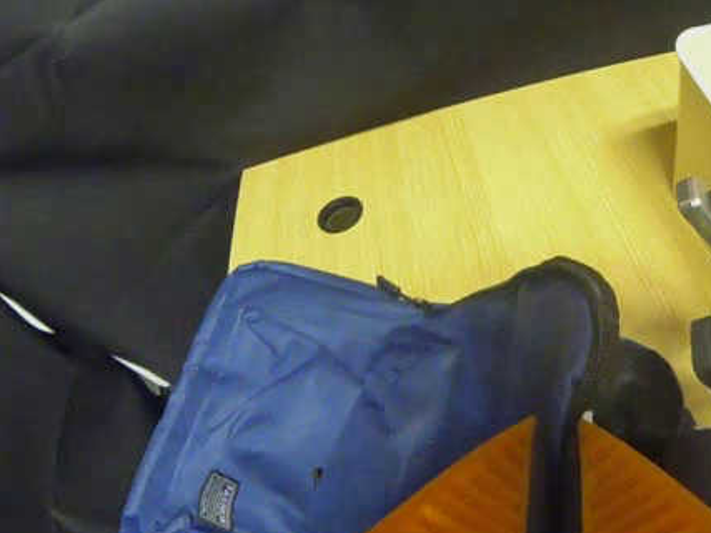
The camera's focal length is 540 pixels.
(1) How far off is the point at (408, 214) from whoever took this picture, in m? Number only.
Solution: 0.605
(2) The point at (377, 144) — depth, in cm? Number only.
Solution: 69.3
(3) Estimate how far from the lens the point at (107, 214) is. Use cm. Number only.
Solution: 67.3
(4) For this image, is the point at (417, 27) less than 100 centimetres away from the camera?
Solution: yes
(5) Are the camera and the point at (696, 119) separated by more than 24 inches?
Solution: no
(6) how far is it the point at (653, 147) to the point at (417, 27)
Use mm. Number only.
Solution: 318
